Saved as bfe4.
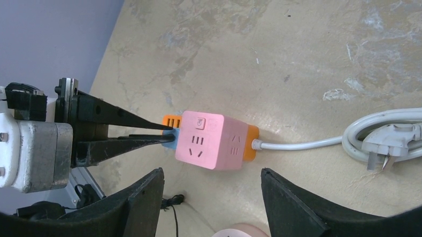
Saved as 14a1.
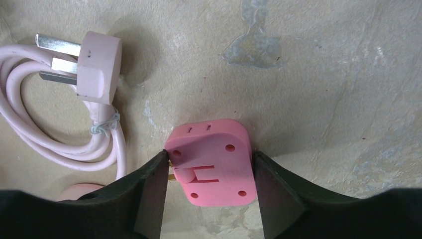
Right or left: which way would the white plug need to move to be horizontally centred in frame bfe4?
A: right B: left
B: left

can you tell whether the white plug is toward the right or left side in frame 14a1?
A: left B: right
A: left

